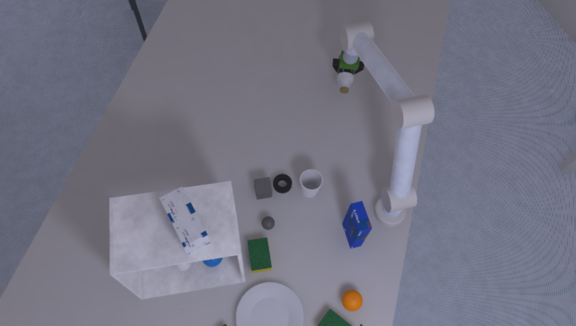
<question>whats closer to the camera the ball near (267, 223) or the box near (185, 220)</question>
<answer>The box</answer>
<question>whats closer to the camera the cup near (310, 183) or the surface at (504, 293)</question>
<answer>The cup near (310, 183)</answer>
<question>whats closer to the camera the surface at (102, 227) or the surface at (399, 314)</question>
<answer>The surface at (102, 227)</answer>
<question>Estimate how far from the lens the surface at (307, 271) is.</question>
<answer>1.45 metres</answer>
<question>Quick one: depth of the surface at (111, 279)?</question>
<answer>1.41 metres</answer>
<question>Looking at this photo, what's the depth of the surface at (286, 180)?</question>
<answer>1.57 metres</answer>
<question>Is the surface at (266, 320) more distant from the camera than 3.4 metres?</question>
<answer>Nope</answer>
